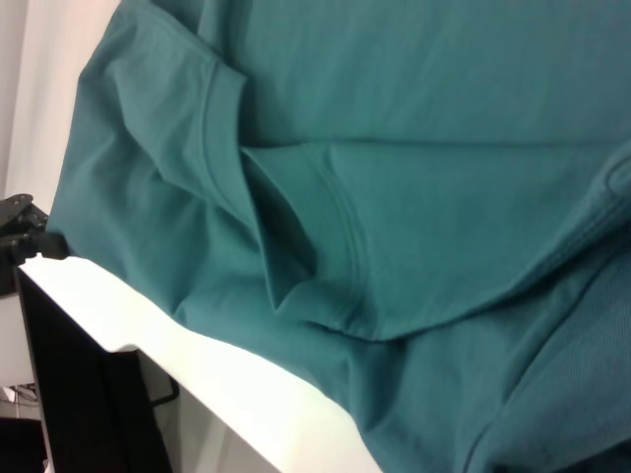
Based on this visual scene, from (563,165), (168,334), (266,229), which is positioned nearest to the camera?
(563,165)

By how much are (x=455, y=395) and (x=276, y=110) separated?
0.603 ft

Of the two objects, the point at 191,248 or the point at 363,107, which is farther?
the point at 191,248

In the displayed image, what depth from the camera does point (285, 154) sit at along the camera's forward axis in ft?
1.013

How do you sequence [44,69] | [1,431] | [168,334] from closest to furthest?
[168,334] < [44,69] < [1,431]

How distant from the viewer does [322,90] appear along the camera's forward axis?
0.307 m

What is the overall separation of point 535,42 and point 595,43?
0.075ft

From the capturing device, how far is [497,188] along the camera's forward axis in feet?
0.736

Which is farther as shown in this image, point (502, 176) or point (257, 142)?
point (257, 142)

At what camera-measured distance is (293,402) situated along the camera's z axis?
0.324 meters

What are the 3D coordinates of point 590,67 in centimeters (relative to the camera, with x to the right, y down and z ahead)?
(9.1, -5.8, 20.5)

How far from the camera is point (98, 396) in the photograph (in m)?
0.751

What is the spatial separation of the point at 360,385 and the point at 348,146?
11.0 cm

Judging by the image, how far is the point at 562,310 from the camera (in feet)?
0.672

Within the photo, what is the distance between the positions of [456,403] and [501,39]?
0.140m

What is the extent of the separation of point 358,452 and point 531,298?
123 mm

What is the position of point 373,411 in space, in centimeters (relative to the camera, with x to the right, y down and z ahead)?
(2.1, 7.1, 24.6)

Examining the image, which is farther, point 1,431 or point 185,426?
point 1,431

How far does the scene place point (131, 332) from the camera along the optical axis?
479 mm

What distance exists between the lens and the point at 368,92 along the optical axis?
0.284m

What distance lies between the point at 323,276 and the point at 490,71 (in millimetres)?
117

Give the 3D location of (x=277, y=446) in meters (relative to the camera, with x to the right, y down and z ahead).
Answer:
(-0.024, 0.115, 0.332)

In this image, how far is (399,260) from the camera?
0.256 meters
